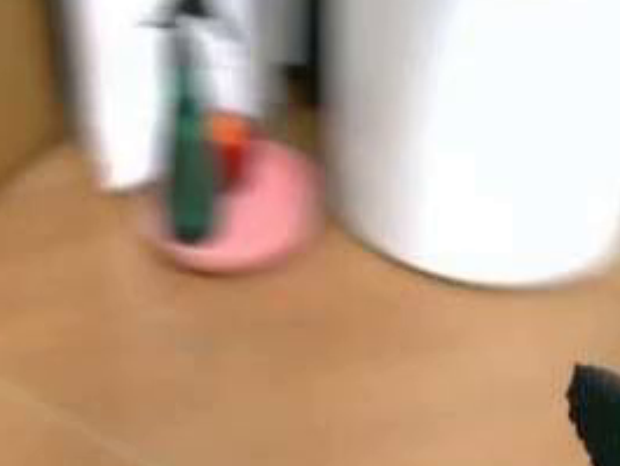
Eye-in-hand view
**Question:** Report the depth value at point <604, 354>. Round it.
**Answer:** 78 cm

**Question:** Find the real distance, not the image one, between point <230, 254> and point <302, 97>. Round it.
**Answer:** 35 cm

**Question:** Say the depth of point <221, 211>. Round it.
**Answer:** 93 cm

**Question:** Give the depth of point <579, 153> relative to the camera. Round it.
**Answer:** 79 cm

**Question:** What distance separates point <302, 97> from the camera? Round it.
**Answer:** 117 cm

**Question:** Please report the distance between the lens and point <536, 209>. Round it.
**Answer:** 81 cm

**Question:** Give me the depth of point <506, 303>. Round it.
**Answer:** 83 cm

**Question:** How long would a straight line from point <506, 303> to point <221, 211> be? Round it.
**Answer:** 33 cm

